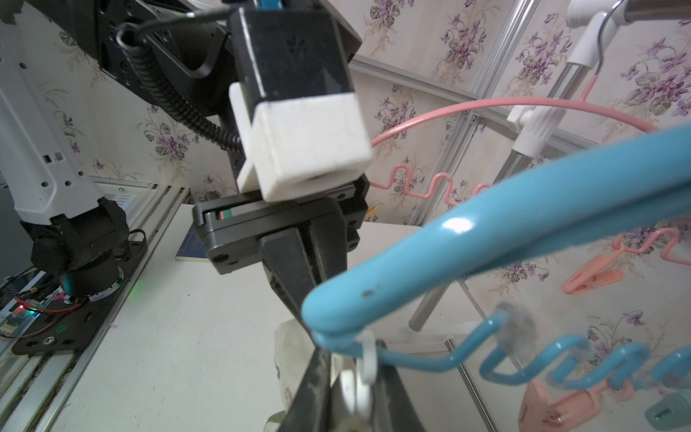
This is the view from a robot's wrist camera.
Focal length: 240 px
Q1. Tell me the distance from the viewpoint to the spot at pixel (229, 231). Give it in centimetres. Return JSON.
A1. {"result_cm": 12}

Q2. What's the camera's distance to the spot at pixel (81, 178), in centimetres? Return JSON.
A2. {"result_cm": 29}

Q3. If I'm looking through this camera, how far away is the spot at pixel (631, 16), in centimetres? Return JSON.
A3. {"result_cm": 20}

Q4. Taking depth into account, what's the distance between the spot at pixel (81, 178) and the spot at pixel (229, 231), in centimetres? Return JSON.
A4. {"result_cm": 32}

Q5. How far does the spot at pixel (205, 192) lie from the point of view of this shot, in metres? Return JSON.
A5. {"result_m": 0.68}

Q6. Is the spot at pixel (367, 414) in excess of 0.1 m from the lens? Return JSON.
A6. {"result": false}

